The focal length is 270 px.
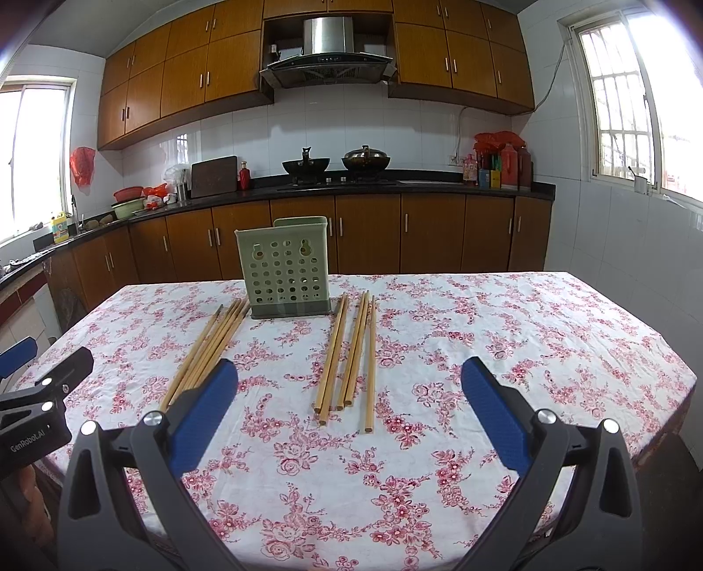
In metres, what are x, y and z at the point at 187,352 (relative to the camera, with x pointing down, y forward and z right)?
(0.092, 0.322, -0.229)

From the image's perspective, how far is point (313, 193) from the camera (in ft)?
4.75

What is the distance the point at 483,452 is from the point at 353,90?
7.285 feet

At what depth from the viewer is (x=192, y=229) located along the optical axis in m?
1.48

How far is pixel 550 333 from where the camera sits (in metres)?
0.33

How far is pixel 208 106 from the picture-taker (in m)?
1.41

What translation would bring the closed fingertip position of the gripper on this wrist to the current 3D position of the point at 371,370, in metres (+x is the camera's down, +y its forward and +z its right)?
(0.057, 0.163, 0.022)

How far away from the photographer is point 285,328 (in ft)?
1.25

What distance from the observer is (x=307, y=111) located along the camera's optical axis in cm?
172.3

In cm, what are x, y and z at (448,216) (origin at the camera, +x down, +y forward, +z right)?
(-42.7, 152.4, 59.3)

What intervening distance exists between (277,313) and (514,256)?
176.7 centimetres

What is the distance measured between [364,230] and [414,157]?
86.3cm

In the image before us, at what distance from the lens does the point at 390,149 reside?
1.86 m

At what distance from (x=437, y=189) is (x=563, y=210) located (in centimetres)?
96.5

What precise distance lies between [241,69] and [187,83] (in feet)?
1.42

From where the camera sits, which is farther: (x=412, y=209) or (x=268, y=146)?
(x=268, y=146)

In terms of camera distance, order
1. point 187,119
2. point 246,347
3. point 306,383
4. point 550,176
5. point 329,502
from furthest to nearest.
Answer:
point 187,119 > point 550,176 > point 246,347 > point 306,383 > point 329,502

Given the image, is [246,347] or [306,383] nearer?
[306,383]

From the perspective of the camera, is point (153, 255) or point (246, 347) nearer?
point (246, 347)

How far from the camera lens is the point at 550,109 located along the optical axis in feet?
3.98

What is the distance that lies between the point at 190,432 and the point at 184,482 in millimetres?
167

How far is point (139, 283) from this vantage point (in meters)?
1.58

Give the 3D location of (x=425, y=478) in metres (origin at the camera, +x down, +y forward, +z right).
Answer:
(0.152, 0.169, 0.060)

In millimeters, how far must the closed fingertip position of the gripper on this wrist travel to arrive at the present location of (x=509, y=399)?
76

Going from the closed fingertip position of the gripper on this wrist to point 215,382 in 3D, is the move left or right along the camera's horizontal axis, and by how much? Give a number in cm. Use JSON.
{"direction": "left", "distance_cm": 5.4}

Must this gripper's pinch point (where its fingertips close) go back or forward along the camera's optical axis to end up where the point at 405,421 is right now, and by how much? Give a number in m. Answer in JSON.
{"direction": "forward", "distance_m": 0.098}

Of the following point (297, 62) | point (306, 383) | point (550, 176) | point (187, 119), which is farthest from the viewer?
point (187, 119)
